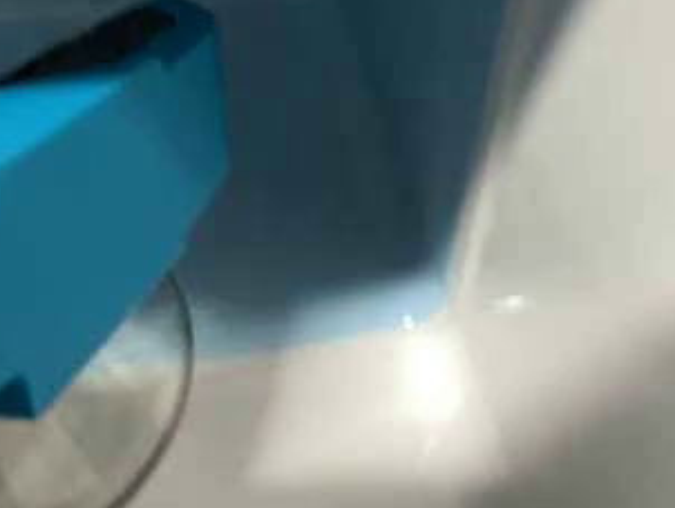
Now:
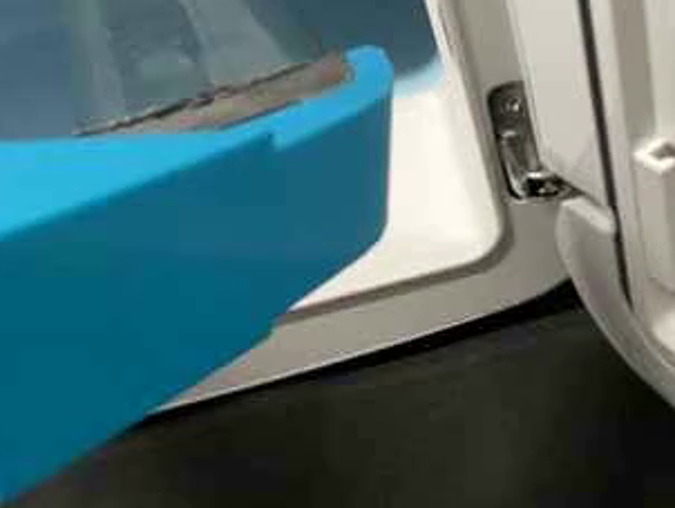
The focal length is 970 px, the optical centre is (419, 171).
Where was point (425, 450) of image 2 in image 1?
out of view
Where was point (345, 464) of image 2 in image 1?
out of view
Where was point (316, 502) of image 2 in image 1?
out of view
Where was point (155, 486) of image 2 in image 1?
out of view
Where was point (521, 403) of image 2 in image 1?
out of view
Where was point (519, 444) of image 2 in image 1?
out of view
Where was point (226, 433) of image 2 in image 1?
out of view
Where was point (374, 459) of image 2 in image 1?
out of view
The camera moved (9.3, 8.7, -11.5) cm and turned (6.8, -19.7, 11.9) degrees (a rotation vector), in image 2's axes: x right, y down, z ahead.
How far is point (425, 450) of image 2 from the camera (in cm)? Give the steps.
Match in image 1: out of view, so can't triangulate
Depth by eye ≈ 24.2 cm
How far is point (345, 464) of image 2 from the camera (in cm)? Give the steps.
Match in image 1: out of view, so can't triangulate
Depth by eye ≈ 24.6 cm
